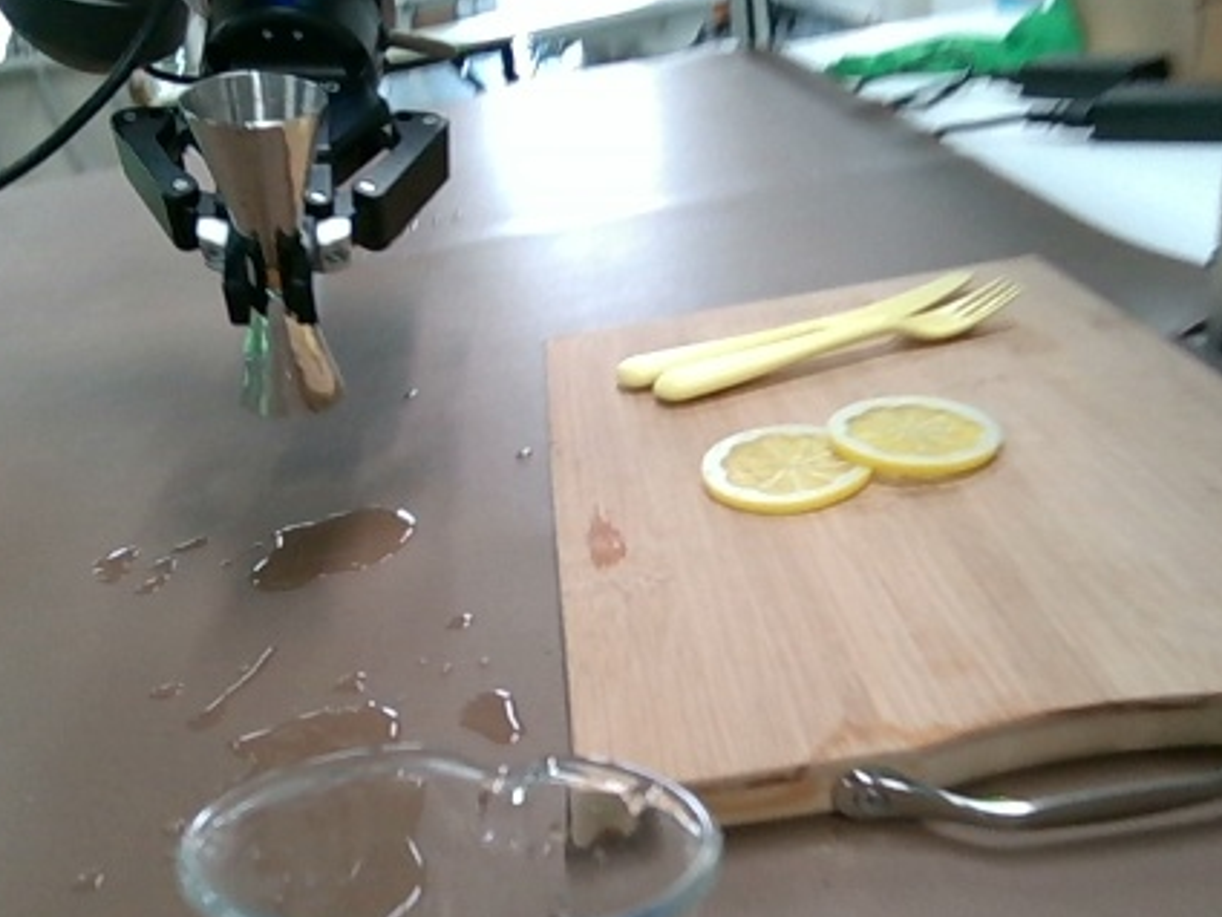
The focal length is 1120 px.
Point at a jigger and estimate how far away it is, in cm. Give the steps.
Pixel: (255, 119)
Edge pixels: (252, 74), (269, 414)
Size in pixels = √((269 − 252)² + (414 − 74)²) = 340 px
Actual size ≈ 10.1 cm
Depth = focal length × actual size ÷ size in pixels = 1120 × 10.1 ÷ 340 = 33.3 cm
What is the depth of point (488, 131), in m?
1.216
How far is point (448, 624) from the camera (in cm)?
37.0
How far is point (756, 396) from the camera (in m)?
0.443
